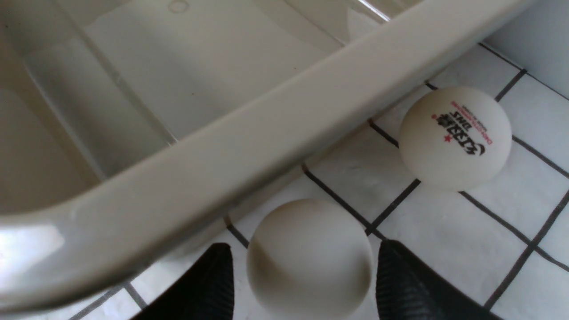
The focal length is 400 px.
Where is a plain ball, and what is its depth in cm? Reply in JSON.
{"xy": [309, 254], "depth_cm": 10.9}
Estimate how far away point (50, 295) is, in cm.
5.6
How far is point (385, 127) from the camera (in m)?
0.18
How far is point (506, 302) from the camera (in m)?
0.15
